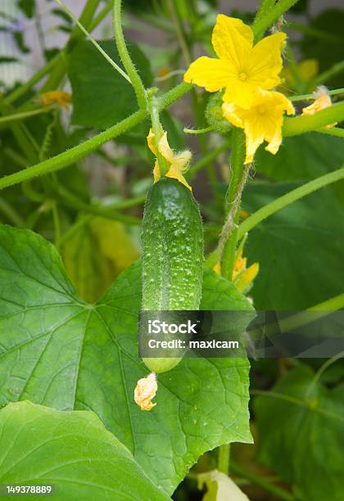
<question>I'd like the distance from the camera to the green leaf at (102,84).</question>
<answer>In this image, the depth of the green leaf at (102,84) is roughly 755mm.</answer>
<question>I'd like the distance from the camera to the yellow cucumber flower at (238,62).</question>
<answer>In this image, the depth of the yellow cucumber flower at (238,62) is roughly 532mm.</answer>
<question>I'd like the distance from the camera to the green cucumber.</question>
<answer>In this image, the depth of the green cucumber is roughly 525mm.</answer>
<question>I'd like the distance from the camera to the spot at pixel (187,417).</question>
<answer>In this image, the depth of the spot at pixel (187,417) is roughly 551mm.</answer>
